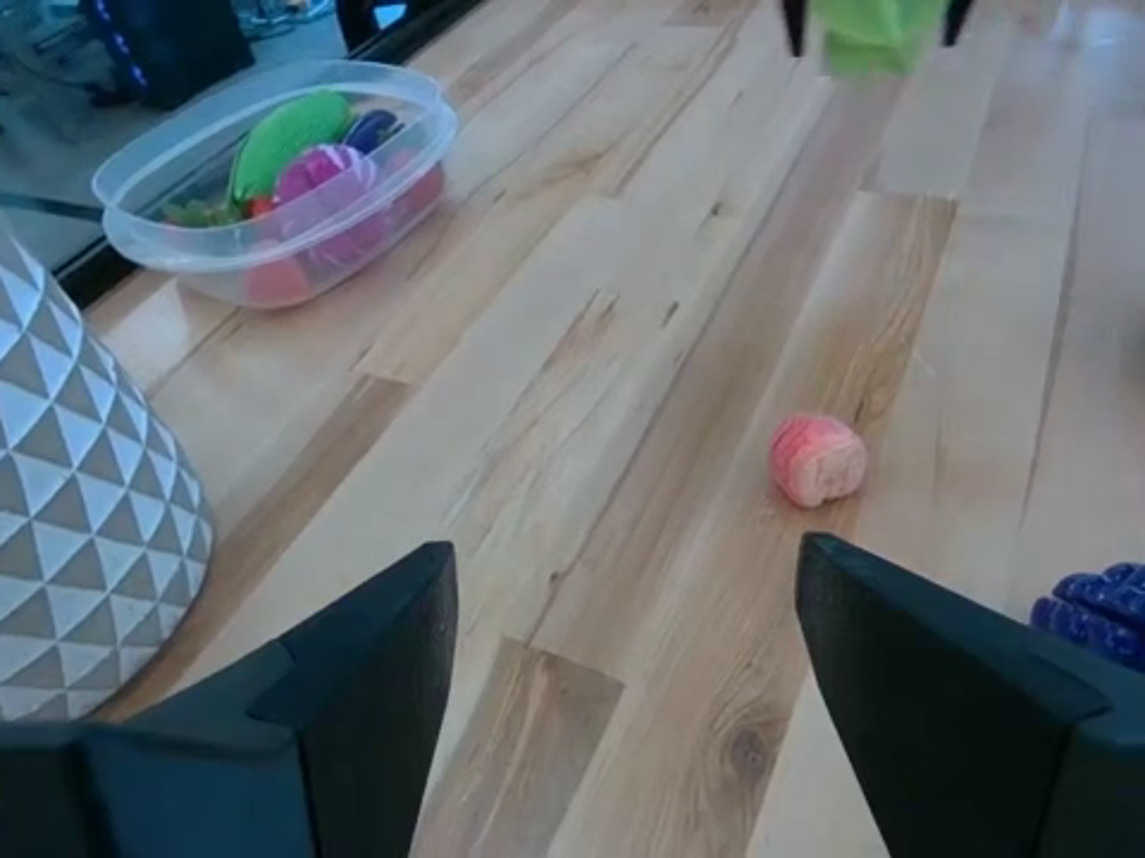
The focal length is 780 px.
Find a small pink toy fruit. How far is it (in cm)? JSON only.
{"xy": [817, 444], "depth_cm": 23.1}
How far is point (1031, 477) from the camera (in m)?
0.236
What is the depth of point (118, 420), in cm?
23.1
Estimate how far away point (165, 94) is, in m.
3.014
